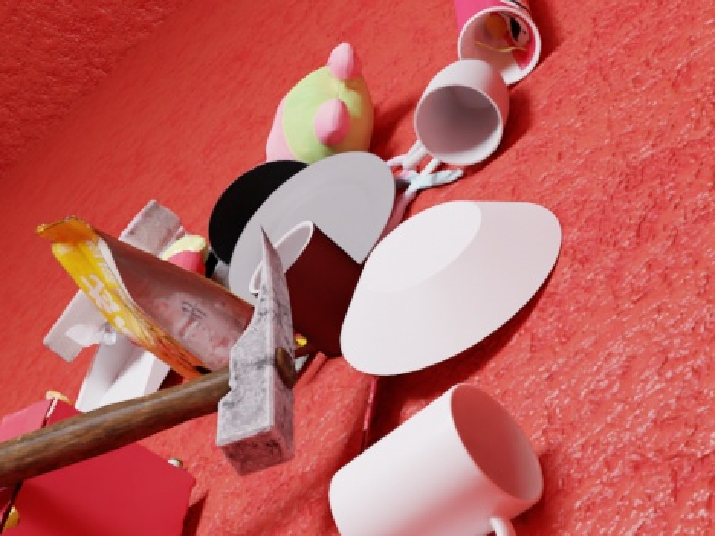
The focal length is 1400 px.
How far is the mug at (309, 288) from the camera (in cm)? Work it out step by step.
Opposite edges: (233, 258), (340, 350)
Actual size ≈ 11.1 cm
Size in pixels = √((340 - 233)² + (350 - 258)²) = 141 px
Depth = focal length · actual size / size in pixels = 1400 · 11.1 / 141 = 110.2 cm
